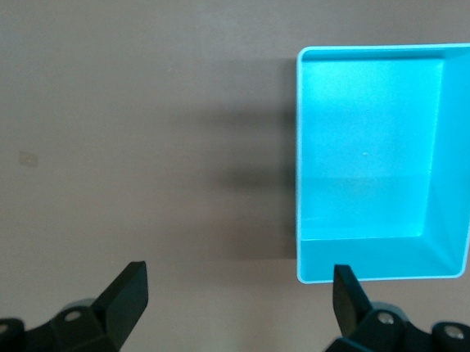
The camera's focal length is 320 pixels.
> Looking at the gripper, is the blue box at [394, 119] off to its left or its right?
right
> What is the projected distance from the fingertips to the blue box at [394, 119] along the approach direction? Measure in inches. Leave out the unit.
13.3
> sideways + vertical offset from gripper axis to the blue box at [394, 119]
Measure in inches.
right: 8.6; up: 3.1
